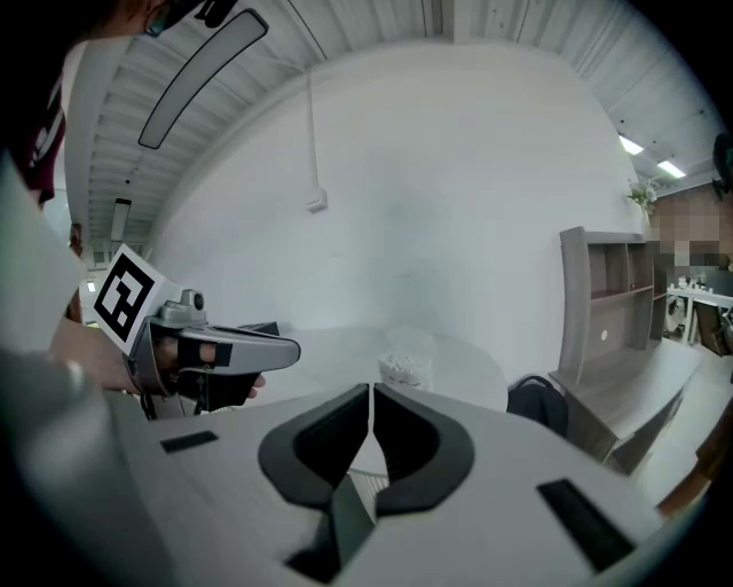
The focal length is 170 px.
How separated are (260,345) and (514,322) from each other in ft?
2.585

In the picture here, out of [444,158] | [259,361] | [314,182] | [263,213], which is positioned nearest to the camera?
[259,361]

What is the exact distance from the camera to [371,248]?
2.200ft

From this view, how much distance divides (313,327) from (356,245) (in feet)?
1.381

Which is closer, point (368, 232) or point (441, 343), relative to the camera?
point (441, 343)

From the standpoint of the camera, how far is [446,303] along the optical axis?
2.037 feet

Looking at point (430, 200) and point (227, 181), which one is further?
point (227, 181)

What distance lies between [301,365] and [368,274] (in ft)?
1.372

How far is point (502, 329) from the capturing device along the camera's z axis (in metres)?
0.572

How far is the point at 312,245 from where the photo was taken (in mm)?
735

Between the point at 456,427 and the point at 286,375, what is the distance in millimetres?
399

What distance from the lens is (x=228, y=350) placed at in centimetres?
11.1

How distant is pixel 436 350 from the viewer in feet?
1.275

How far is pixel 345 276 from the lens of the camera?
0.712 metres

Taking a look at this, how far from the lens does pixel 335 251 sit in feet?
2.333

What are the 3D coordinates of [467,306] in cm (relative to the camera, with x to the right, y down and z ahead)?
(37.2, 3.9, 60.0)

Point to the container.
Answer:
(404, 365)

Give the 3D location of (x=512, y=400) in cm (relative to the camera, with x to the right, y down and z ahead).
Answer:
(59.8, 43.5, 53.2)
